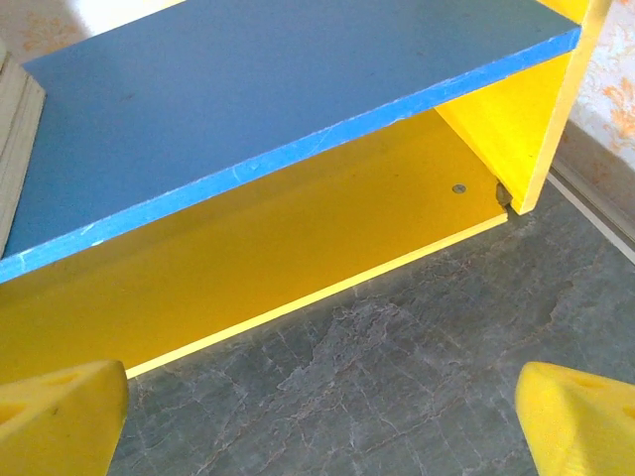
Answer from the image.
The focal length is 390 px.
**Question:** Pick the farther one: the spot at (383,421) or the spot at (246,261).
**Answer:** The spot at (246,261)

**Question:** What distance separates the spot at (366,254) from the camera, in cm? Roughly is fine. Write numbers in words.
**Answer:** Twenty-eight centimetres

**Question:** Please report the distance between the lens and the spot at (292,400). Measure in cm. Roughly is fine. Write numbers in words.
**Answer:** Twenty-five centimetres

